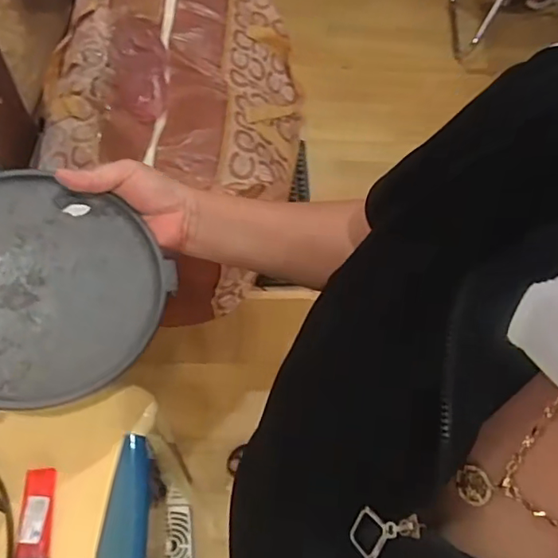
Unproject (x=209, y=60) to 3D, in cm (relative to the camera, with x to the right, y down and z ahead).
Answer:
(-13.5, -42.6, 103.0)

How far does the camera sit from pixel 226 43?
1077mm

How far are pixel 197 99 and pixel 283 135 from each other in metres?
0.175

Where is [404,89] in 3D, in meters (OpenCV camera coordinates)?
(0.492, -0.745, 2.083)

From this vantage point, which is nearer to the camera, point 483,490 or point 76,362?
point 483,490

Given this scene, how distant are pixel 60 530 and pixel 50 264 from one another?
196mm

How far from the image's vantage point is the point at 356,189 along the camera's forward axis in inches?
71.16

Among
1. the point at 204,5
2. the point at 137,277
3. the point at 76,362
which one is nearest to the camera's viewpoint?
the point at 76,362

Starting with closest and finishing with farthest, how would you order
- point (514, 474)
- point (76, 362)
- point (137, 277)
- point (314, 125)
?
point (514, 474) < point (76, 362) < point (137, 277) < point (314, 125)

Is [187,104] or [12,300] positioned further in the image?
[187,104]

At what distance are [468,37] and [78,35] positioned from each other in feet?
5.837

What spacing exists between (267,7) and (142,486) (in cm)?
107.3

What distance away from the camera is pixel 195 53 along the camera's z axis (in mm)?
1031

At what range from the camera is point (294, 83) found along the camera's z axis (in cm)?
117.7

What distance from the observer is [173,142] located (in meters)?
0.857

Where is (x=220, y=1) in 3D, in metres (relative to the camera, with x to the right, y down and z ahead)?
(-0.123, -0.587, 1.112)

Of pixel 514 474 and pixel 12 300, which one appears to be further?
pixel 12 300

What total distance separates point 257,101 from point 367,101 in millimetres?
1158

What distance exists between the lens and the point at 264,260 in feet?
1.554

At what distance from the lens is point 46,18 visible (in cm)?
178.8

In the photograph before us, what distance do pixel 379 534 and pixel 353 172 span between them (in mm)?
1676

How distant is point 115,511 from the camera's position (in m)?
0.430

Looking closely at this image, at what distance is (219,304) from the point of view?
43.74 inches
